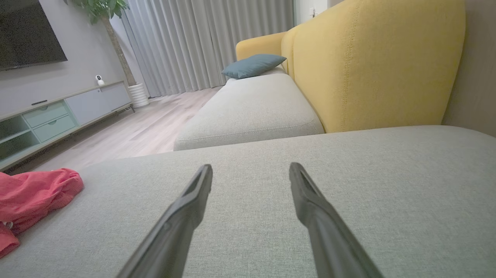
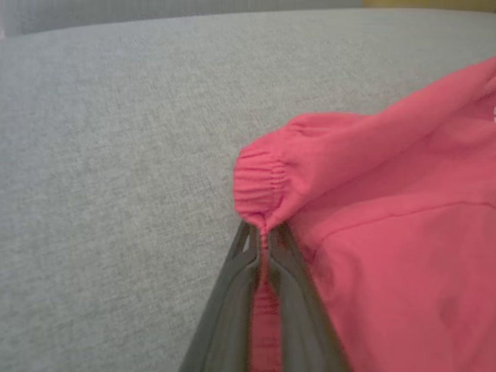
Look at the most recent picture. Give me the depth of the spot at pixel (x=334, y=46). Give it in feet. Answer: approx. 0.7 ft
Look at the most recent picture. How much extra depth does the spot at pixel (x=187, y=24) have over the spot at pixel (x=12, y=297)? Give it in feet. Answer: approx. 0.4 ft
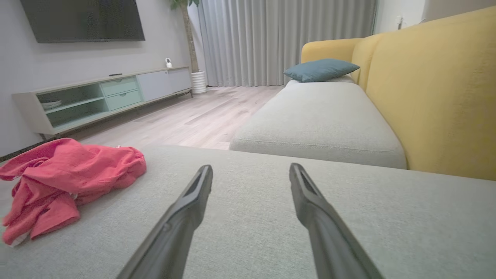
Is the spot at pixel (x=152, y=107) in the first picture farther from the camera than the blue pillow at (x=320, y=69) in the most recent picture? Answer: yes
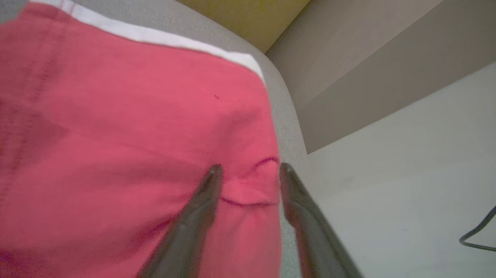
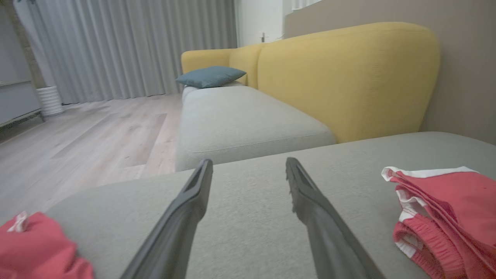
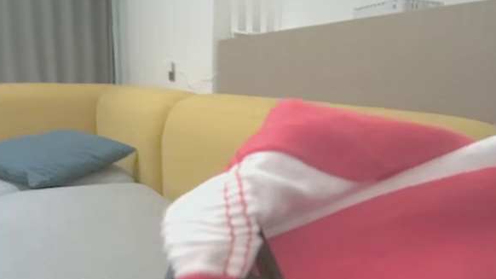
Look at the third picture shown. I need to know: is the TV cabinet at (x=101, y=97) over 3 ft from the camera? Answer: yes
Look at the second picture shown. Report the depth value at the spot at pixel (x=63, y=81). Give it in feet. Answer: approx. 0.5 ft
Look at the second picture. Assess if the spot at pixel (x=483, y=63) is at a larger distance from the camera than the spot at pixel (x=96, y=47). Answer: no
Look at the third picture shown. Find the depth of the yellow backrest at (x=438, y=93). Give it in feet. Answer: approx. 1.4 ft
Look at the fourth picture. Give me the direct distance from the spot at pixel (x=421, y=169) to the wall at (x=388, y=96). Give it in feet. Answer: approx. 0.6 ft
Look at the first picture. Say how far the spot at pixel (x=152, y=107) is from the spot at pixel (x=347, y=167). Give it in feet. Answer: approx. 11.0 ft
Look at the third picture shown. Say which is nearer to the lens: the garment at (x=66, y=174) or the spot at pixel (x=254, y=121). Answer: the garment at (x=66, y=174)
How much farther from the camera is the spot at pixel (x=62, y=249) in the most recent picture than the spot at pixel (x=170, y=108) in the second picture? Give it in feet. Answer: 2.3 ft
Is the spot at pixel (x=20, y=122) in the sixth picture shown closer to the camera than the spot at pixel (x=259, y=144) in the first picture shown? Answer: no
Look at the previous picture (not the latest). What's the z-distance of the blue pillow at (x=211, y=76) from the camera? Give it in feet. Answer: approx. 5.2 ft
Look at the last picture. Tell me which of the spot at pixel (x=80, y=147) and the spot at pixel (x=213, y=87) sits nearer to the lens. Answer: the spot at pixel (x=80, y=147)
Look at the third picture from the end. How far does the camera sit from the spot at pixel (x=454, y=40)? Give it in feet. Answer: approx. 0.9 ft
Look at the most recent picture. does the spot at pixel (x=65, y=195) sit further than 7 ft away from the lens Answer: no
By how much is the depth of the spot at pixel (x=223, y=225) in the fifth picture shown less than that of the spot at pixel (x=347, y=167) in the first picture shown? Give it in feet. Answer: 0.2 ft
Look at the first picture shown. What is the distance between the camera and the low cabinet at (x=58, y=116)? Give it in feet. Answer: approx. 6.2 ft
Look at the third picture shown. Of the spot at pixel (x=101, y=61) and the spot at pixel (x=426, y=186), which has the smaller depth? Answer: the spot at pixel (x=426, y=186)
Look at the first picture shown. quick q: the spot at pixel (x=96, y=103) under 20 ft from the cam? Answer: yes
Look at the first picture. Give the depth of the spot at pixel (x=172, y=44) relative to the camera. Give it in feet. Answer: approx. 11.3 ft
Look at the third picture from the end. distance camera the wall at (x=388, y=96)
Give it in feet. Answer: approx. 1.2 ft
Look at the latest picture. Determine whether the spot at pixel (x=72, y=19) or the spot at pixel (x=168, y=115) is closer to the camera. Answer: the spot at pixel (x=168, y=115)
